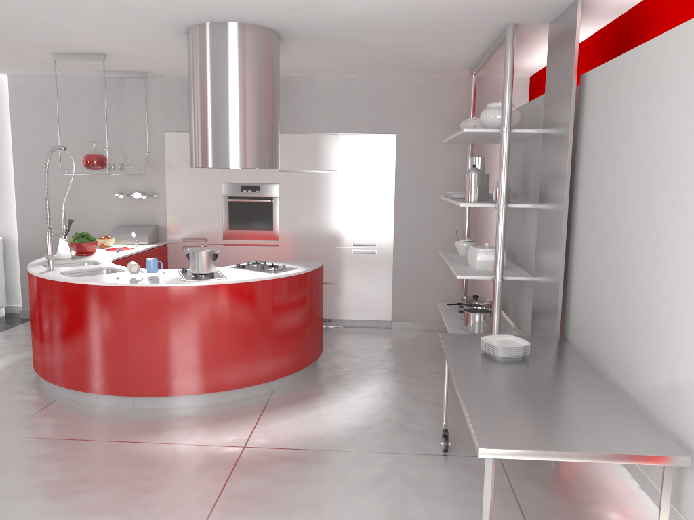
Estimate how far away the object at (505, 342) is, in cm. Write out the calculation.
Edge pixels: (481, 342), (530, 342)
Physical span: about 26.2 cm
Span in the image = 530 - 481 = 49 px
Focal length: about 600 px
Depth = focal length * physical span / span in the image = 600 * 26.2 / 49 = 320.8 cm
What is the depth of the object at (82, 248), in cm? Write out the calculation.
Edge pixels: (69, 244), (97, 243)
Physical span: about 24.4 cm
Span in the image = sqrt((97 - 69)^2 + (244 - 243)^2) = 28 px
Depth = focal length * physical span / span in the image = 600 * 24.4 / 28 = 522.9 cm
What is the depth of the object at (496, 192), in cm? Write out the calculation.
Edge pixels: (496, 181), (496, 202)
Physical span: about 14.9 cm
Span in the image = 202 - 181 = 21 px
Depth = focal length * physical span / span in the image = 600 * 14.9 / 21 = 425.7 cm
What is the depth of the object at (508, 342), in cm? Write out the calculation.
Edge pixels: (481, 340), (529, 342)
Physical span: about 25.8 cm
Span in the image = sqrt((529 - 481)^2 + (342 - 340)^2) = 48 px
Depth = focal length * physical span / span in the image = 600 * 25.8 / 48 = 322.5 cm
